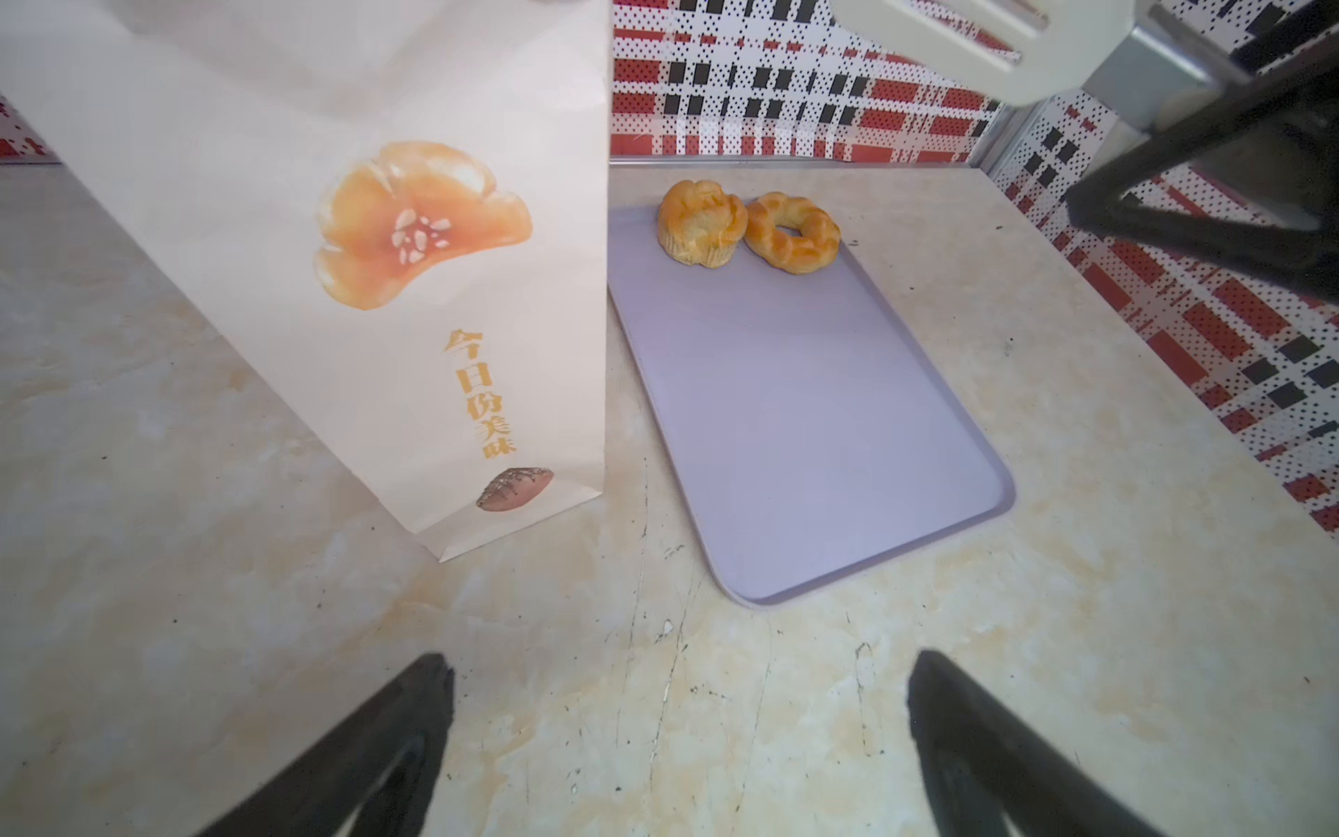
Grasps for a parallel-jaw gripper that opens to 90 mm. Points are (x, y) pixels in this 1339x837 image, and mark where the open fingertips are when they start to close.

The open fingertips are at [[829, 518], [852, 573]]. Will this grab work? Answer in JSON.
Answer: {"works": false, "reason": "finger_hits_object"}

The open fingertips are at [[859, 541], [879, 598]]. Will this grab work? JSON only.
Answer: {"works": true}

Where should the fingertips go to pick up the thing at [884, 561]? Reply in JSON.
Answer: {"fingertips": [[854, 548], [877, 592]]}

